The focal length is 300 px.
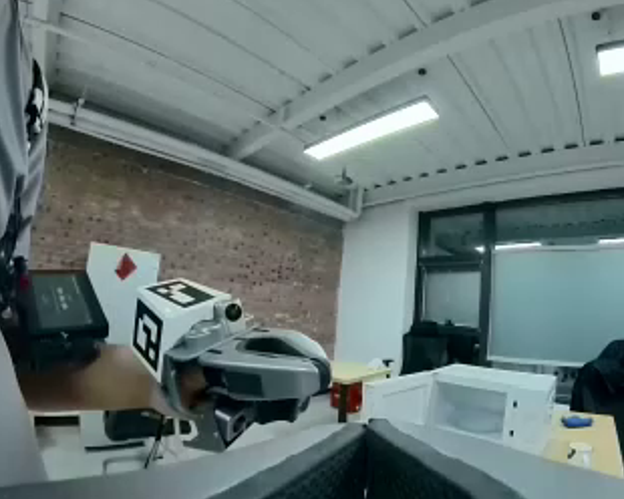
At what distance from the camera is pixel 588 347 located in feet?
7.247

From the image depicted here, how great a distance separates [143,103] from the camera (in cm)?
273.8

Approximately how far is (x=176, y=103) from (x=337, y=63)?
1.607m

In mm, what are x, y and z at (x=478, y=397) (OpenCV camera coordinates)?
(709, 648, 1102)

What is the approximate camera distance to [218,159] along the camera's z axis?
9.954 feet

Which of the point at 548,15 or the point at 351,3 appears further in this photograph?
the point at 351,3

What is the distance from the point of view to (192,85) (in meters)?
2.468

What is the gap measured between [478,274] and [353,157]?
206.1 cm

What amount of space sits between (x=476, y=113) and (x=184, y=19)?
233.7cm

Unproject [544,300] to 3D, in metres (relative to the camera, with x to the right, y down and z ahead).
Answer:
(2.492, 0.529, 2.658)

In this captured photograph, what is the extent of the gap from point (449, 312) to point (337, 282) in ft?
5.677

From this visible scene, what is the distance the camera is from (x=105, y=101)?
105.75 inches

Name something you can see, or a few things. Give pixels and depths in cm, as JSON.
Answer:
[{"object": "microwave", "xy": [468, 403], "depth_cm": 111.2}]

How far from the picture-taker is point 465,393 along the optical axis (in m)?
1.123

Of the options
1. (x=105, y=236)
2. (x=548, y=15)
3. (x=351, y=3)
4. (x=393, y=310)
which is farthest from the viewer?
(x=393, y=310)

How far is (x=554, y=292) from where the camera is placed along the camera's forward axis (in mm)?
2594

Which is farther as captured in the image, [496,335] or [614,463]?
[496,335]

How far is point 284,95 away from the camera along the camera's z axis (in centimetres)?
251.3
